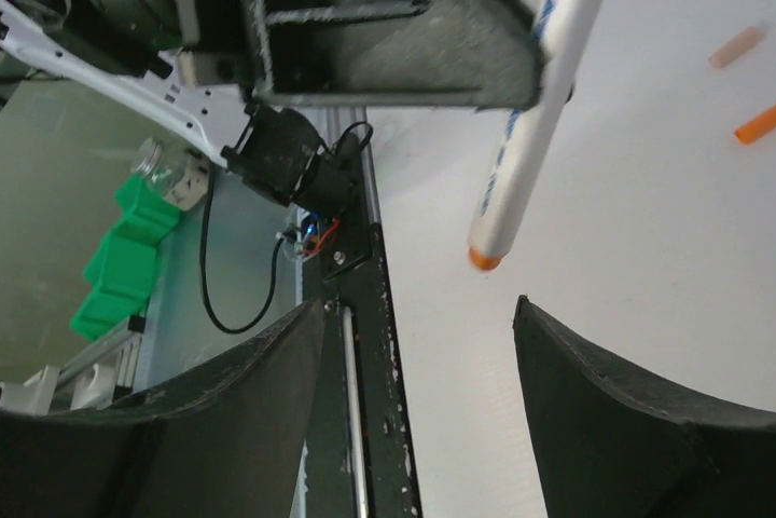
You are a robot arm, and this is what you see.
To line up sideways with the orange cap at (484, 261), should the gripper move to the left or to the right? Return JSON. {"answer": "right"}
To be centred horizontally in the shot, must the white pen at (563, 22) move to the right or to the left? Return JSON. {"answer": "left"}
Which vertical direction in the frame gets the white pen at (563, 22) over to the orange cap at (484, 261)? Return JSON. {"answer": "down"}
